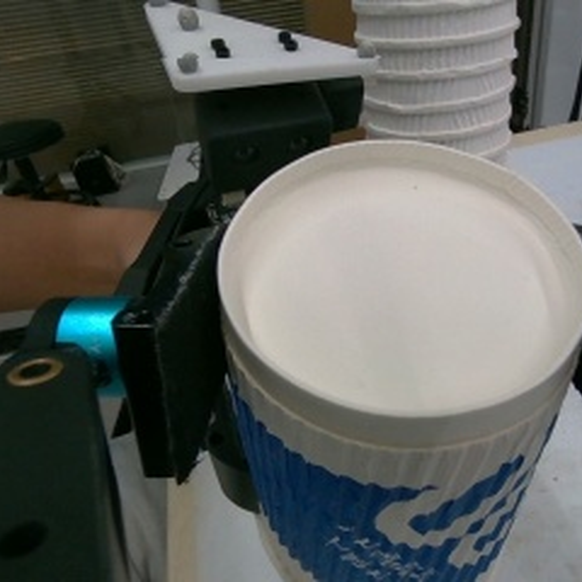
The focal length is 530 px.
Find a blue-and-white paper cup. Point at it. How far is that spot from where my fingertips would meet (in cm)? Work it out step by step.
Where the fingertips would meet: at (391, 330), depth: about 11.2 cm
Blue-and-white paper cup: at (408, 287), depth: about 8.7 cm
Ahead = object depth - fingertip depth = 8.7 - 11.2 = -2.5 cm
Right of the fingertips: about 0.1 cm
Down from the fingertips: about -0.9 cm
Total distance = sqrt(ahead^2 + right^2 + down^2) = sqrt((-2.5)^2 + 0.1^2 + (-0.9)^2) = 2.7 cm
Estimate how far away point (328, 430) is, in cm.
7.3
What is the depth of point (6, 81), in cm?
226.8
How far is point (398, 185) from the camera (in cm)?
10.1
